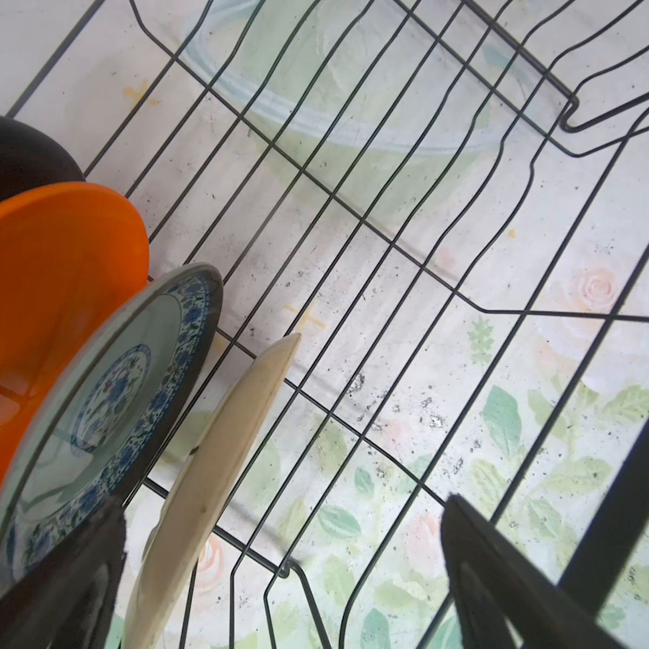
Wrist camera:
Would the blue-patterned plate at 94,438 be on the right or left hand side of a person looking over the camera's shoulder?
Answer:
left
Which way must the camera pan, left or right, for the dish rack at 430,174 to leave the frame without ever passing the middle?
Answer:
left
